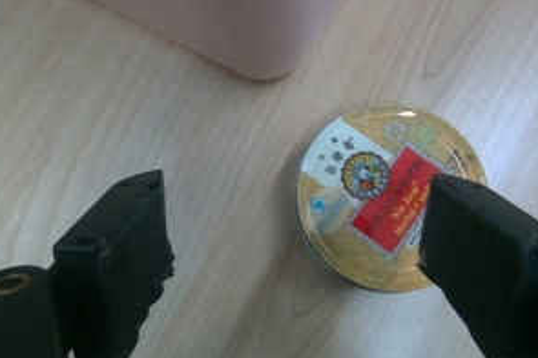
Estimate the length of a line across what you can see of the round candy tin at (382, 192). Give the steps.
Real span ≈ 6.8 cm
Endpoints: (339, 273), (425, 112)
Span in the image = √((425 − 339)² + (273 − 112)²) = 183 px
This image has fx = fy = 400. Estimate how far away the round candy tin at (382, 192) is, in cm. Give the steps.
Depth = focal length × real span ÷ span in the image = 400 × 6.8 ÷ 183 = 14.9 cm
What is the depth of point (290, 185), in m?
0.171
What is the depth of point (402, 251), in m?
0.141
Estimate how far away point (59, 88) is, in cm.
18.6
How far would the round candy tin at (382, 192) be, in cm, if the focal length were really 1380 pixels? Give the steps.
Depth = focal length × real span ÷ span in the image = 1380 × 6.8 ÷ 183 = 51.3 cm
